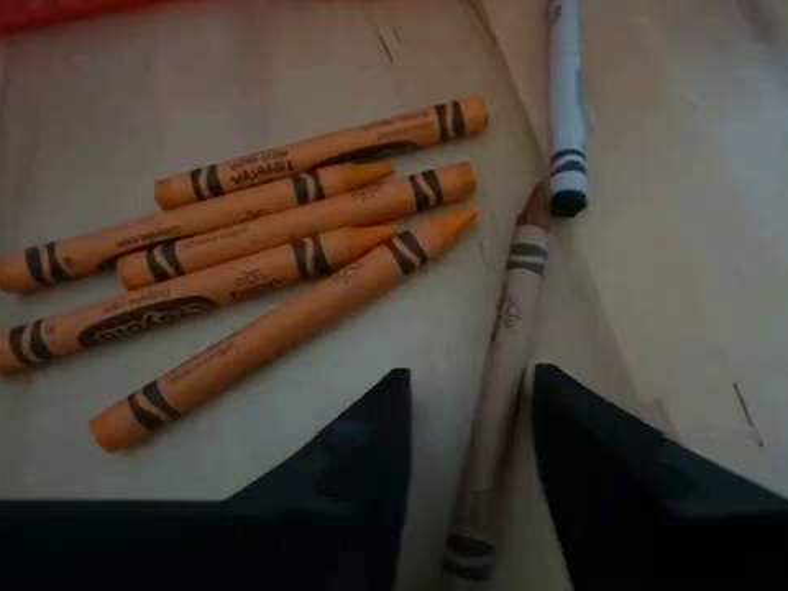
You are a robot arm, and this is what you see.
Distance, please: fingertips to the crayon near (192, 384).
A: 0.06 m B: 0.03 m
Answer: A
